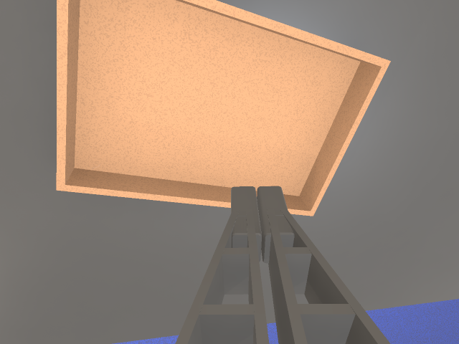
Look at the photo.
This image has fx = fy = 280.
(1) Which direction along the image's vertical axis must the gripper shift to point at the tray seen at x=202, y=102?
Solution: up
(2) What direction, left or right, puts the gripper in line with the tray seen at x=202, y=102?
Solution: left
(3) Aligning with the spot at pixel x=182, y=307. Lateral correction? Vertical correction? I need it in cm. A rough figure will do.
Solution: 6 centimetres left / 17 centimetres down
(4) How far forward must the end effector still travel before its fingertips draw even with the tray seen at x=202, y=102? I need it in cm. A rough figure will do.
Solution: 6 centimetres
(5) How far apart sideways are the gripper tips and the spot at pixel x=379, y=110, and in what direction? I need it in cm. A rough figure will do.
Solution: 10 centimetres right
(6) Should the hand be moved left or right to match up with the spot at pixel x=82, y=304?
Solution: left
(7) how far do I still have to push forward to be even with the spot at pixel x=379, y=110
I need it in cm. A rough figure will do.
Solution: 9 centimetres
